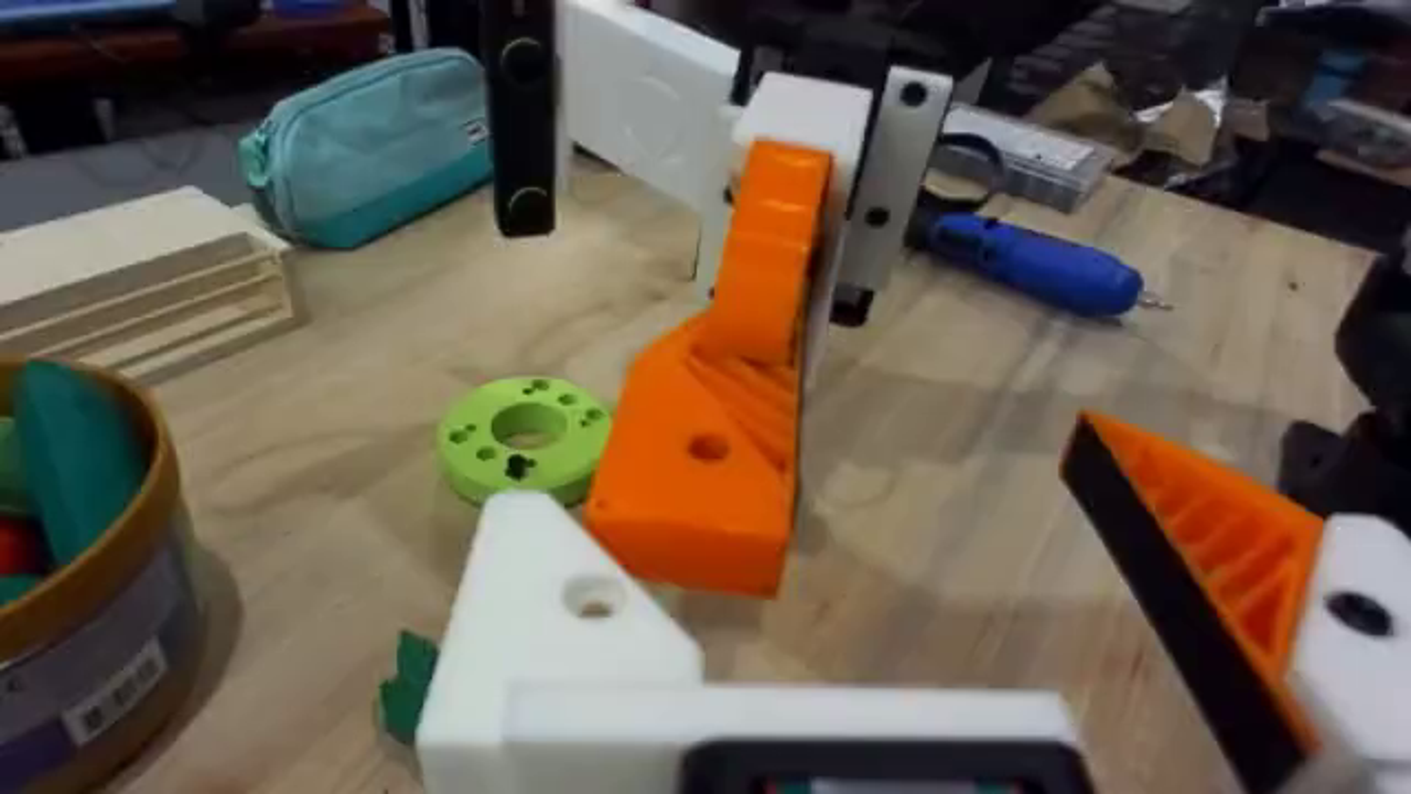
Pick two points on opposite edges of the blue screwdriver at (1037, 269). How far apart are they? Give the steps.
Physical size ≈ 4.4 cm
Edges: (1029, 295), (1049, 237)
Size in pixels = sqrt((1049 - 1029)^2 + (295 - 237)^2) = 61 px
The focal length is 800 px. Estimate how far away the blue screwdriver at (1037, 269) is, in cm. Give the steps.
Distance = focal length * physical size / size in pixels = 800 * 4.4 / 61 = 57.7 cm
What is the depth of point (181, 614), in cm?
27.1
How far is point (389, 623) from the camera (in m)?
0.329
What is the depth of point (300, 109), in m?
0.535
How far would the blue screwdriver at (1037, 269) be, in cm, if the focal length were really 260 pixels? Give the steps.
Distance = focal length * physical size / size in pixels = 260 * 4.4 / 61 = 18.8 cm
